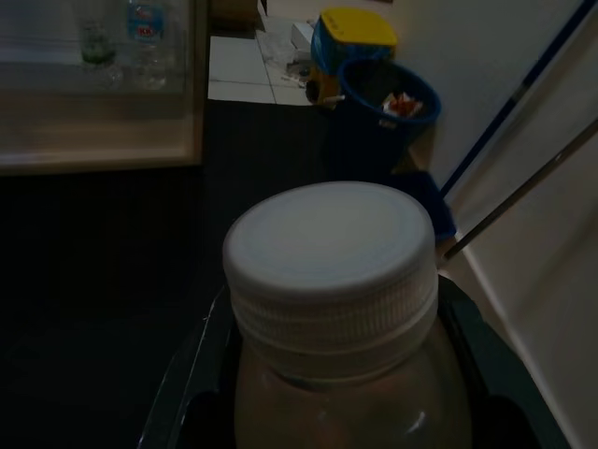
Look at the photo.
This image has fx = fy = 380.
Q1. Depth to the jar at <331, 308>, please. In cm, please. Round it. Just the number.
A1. 6

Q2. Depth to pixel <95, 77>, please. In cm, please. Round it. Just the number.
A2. 54

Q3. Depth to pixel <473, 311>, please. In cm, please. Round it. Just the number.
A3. 8

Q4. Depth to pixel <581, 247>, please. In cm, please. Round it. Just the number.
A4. 58

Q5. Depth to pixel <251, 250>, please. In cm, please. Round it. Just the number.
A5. 6

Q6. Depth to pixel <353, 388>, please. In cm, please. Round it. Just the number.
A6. 6

